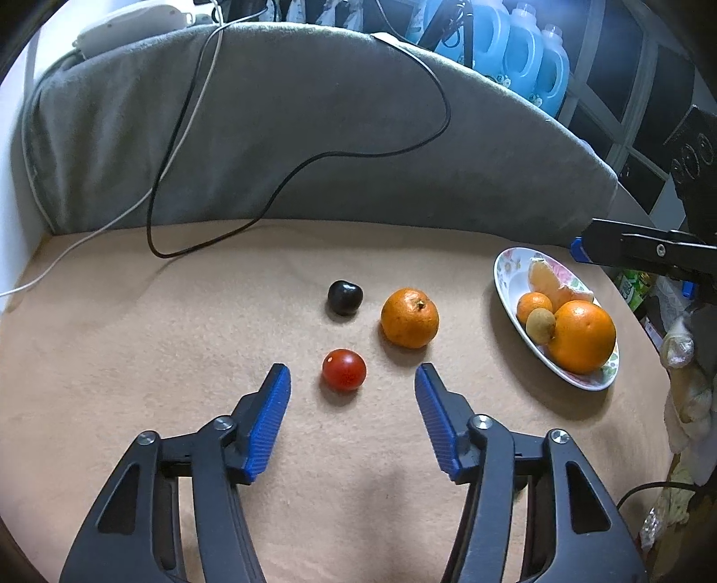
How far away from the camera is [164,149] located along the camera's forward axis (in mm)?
174

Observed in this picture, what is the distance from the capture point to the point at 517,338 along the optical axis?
21.9cm

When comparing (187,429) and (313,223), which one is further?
(313,223)

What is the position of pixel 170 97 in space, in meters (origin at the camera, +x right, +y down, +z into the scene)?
(-0.148, -0.163, 0.140)

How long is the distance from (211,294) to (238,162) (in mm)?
120

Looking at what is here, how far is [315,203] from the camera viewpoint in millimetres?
259

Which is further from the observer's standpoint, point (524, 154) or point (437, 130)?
point (524, 154)

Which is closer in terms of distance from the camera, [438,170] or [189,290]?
[189,290]

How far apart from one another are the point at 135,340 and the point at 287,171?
187 mm

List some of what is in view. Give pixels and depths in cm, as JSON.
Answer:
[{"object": "desk", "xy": [135, 359], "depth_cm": 13.4}, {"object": "tangerine", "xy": [409, 317], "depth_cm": 17.1}, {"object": "cherry tomato", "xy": [344, 369], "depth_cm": 15.0}, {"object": "dark cherry", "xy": [344, 297], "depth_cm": 18.9}]

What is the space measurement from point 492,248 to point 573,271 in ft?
0.57

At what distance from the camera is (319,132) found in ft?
0.67

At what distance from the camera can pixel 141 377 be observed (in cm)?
12.8

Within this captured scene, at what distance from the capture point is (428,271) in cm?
25.2

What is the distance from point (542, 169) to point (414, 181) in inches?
7.23

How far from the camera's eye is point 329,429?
14.1cm

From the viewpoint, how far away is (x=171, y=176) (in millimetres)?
196

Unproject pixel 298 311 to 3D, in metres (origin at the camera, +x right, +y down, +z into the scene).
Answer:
(-0.038, 0.009, 0.191)
